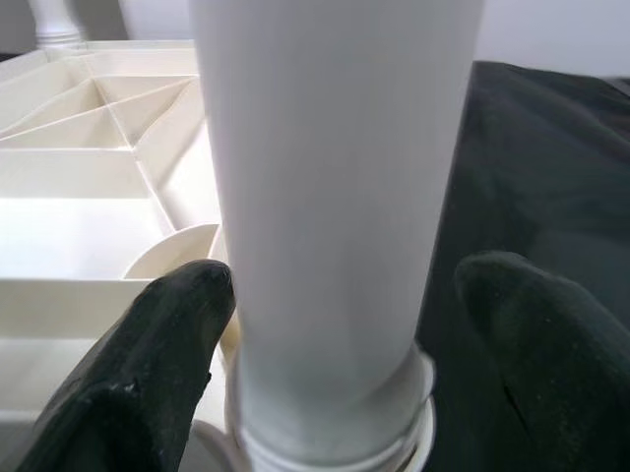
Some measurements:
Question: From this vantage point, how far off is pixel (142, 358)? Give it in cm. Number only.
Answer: 6.0

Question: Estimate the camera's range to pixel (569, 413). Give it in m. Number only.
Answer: 0.063

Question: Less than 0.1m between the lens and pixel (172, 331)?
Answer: Yes

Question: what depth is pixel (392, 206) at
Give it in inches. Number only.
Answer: 2.5

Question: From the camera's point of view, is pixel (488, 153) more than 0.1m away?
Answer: Yes

